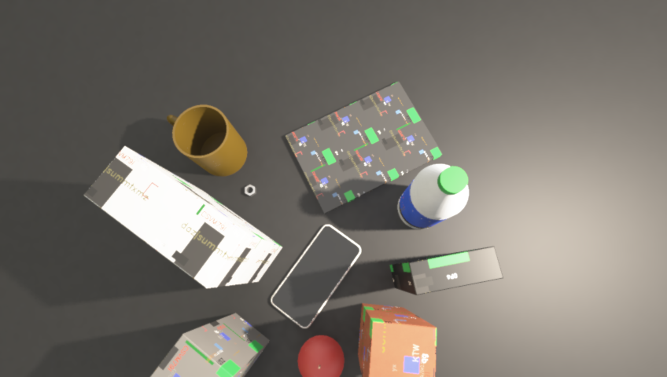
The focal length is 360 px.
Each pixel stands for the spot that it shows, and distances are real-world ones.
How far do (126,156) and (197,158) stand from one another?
0.417 ft

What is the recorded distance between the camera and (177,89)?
633 mm

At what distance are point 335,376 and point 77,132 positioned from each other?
57.9 cm

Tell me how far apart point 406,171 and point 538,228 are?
8.76 inches

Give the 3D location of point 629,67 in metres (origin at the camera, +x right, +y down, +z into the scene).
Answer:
(0.509, -0.207, 0.621)

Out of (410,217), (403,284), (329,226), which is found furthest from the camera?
(329,226)

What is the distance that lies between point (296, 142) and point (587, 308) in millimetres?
511

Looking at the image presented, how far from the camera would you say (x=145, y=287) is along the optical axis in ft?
1.834

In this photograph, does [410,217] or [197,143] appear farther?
[197,143]

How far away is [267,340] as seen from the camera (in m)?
0.528

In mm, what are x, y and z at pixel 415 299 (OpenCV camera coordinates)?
(124, 168, 545)

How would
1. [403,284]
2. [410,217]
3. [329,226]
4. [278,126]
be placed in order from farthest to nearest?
[278,126]
[329,226]
[410,217]
[403,284]

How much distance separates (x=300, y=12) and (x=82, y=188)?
0.485 m

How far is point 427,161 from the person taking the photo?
58.3 cm

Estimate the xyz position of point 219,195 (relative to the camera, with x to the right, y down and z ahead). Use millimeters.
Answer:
(-185, 11, 589)

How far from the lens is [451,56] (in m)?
0.634

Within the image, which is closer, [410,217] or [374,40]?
[410,217]

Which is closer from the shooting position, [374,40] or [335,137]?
[335,137]

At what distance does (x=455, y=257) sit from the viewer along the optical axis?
0.396m

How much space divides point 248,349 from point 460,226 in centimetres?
35.6

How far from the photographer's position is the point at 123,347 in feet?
1.773

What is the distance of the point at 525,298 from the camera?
542mm

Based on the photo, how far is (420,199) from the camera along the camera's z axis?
0.441 m
